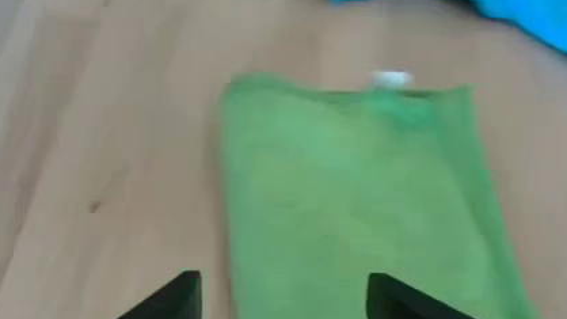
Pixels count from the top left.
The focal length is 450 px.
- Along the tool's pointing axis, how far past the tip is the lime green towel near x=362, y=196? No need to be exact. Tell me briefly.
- About 14 cm, forward only.
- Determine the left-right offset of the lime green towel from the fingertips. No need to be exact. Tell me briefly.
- 5 cm to the right, more or less.
